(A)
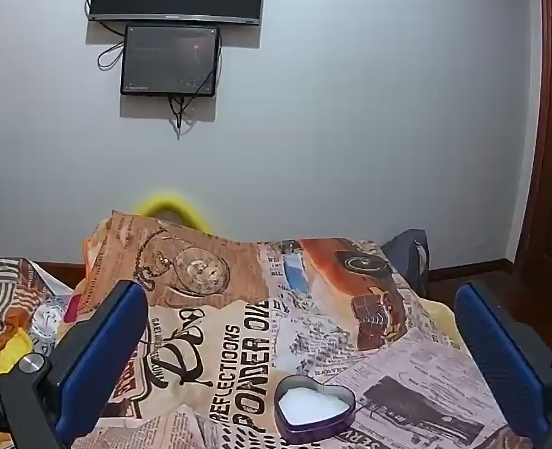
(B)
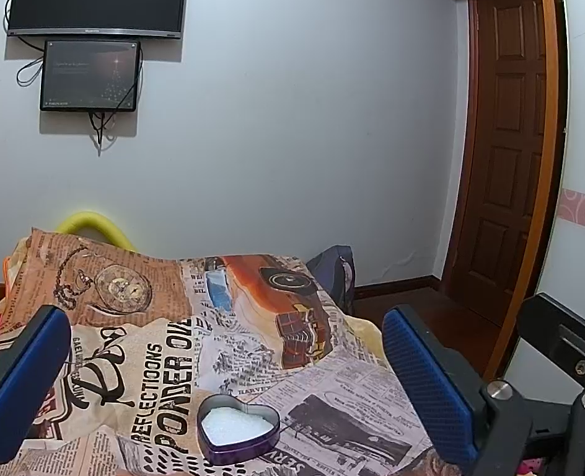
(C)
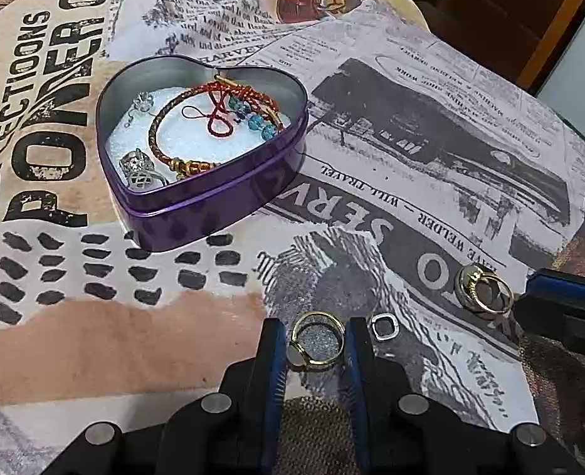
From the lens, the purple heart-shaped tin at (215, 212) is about 15 cm away.
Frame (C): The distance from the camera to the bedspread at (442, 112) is 22 cm.
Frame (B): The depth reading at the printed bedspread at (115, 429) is 36 cm.
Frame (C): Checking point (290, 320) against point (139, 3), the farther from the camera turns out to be point (139, 3).
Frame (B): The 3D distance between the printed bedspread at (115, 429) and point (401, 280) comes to 217 cm.
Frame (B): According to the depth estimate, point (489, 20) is 178 cm from the camera.
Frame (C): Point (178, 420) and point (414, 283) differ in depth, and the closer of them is point (178, 420).
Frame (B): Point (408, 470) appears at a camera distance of 37 cm.
